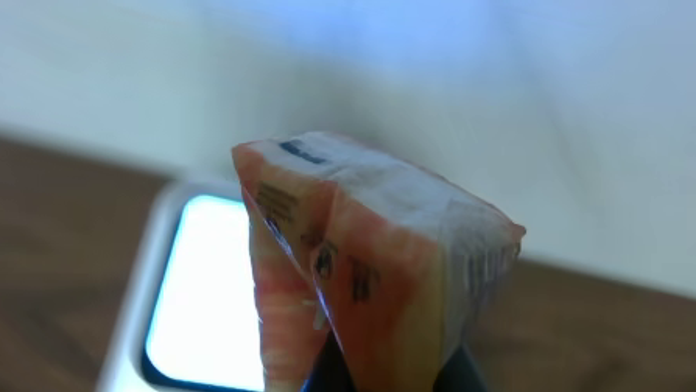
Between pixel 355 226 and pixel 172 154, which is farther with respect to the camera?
pixel 172 154

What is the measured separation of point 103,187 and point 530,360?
0.975ft

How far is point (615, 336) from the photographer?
35.4cm

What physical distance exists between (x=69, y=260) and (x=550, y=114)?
27.6 centimetres

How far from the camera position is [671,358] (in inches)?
13.94

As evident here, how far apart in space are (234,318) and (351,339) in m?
0.163

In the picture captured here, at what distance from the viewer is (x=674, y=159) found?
25.1 cm

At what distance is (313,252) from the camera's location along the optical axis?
0.252ft

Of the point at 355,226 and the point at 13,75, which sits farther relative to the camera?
the point at 13,75

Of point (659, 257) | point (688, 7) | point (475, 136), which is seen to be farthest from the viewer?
point (659, 257)

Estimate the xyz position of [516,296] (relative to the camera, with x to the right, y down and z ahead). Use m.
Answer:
(0.120, 0.072, 0.354)

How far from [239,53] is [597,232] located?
240mm

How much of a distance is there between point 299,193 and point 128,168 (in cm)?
27.7

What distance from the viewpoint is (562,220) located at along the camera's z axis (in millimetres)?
306

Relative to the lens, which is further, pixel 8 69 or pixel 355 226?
pixel 8 69

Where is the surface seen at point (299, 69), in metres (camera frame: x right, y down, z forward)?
(-0.023, -0.061, 0.243)

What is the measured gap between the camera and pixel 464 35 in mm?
218

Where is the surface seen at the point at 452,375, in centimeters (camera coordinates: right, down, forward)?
(1.5, 2.6, 7.1)

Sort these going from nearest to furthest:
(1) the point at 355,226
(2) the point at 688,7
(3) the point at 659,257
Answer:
(1) the point at 355,226
(2) the point at 688,7
(3) the point at 659,257

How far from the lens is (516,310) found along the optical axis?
0.348 metres

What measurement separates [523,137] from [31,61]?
0.824 feet

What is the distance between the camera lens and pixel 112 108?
10.86 inches

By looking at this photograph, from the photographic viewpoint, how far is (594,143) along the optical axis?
251mm
